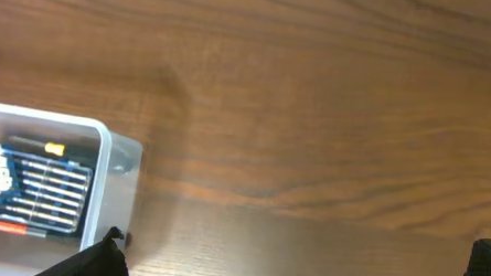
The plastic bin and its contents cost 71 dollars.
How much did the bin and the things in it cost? 71 dollars
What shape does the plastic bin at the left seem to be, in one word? Rectangular
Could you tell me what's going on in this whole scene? A brown wooden surface with visible grain fills most of the view and is largely bare. At the left edge is a pale, see-through plastic bin holding a few items, including something blue with pale stripes and pieces with yellow and orange-red parts. Dark gripper tips show along the bottom edge.
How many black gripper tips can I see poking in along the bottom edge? Two tips
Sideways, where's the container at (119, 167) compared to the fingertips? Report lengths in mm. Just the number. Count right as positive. -194
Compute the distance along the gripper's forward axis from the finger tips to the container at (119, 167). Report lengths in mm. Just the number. 272
